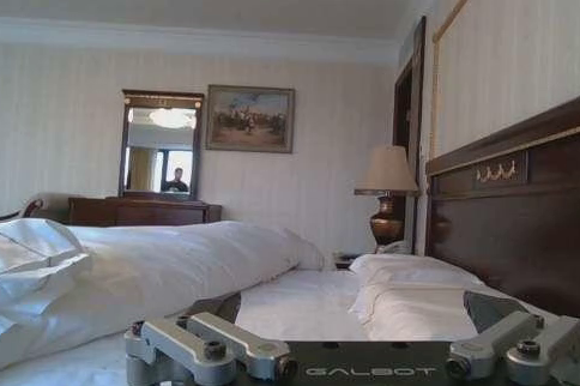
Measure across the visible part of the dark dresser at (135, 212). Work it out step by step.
Real size ≈ 119.9 cm
Edge pixels: (70, 212), (221, 212)
Apparent size = 221 - 70 = 151 px
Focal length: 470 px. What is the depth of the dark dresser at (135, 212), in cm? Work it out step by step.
Depth = focal length * real size / apparent size = 470 * 119.9 / 151 = 373.2 cm
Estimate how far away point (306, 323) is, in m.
1.299
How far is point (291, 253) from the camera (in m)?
2.090
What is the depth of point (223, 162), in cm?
428.4
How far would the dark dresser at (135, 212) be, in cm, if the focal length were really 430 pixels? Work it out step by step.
Depth = focal length * real size / apparent size = 430 * 119.9 / 151 = 341.4 cm
